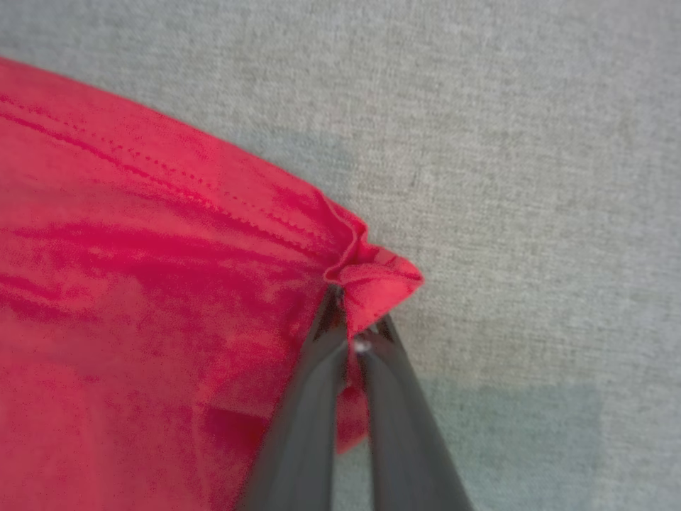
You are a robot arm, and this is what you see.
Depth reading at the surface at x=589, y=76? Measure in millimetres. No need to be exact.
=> 98
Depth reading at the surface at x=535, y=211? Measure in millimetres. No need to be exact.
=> 100
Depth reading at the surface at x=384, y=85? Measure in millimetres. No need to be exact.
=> 98
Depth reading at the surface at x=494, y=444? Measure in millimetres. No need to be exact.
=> 102
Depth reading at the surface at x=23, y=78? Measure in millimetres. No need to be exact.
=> 92
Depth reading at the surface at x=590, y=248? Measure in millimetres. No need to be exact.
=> 100
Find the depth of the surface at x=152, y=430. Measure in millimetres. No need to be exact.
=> 95
